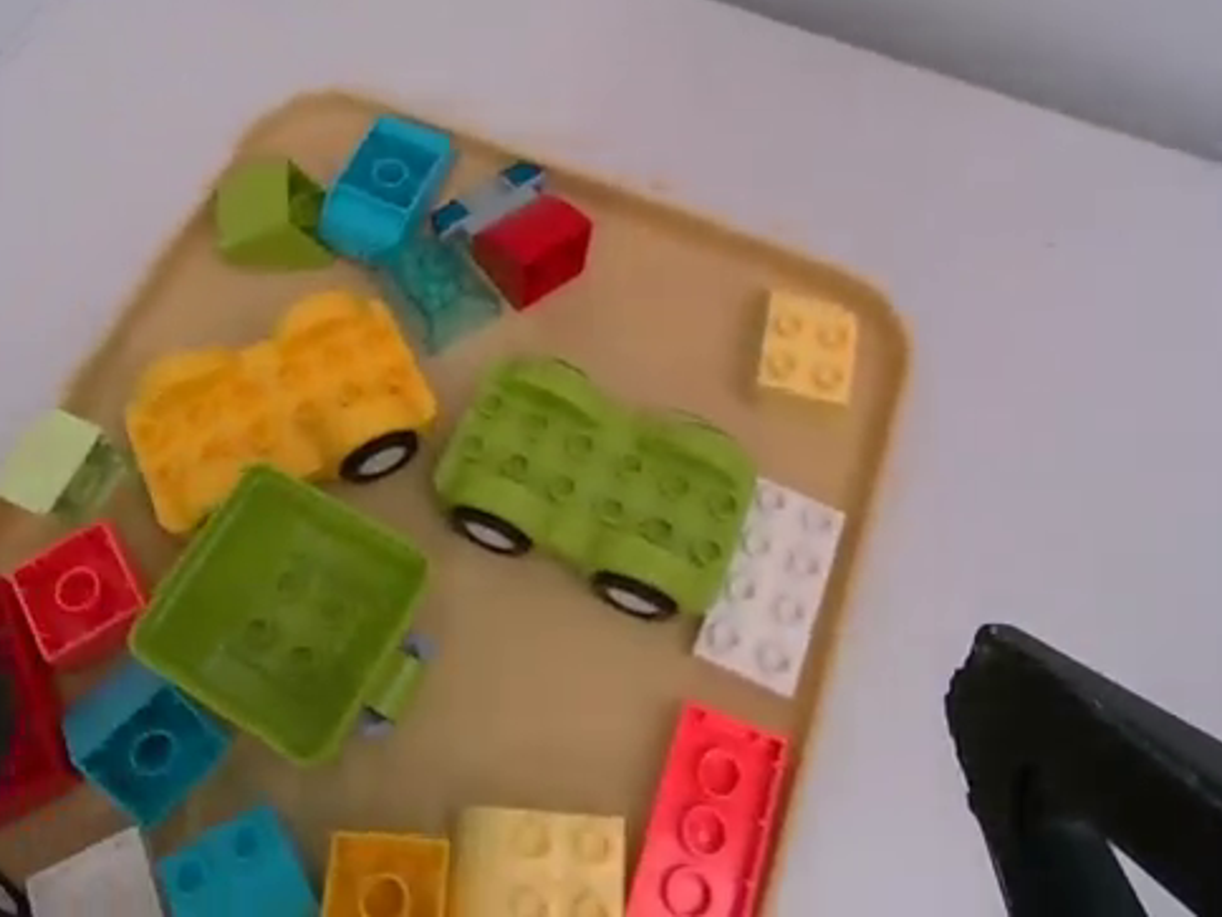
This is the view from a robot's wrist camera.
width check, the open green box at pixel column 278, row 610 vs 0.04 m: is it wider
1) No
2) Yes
2) Yes
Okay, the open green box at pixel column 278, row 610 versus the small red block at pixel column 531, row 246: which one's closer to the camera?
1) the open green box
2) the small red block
1) the open green box
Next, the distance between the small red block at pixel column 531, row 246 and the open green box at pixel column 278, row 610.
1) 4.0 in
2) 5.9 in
2) 5.9 in
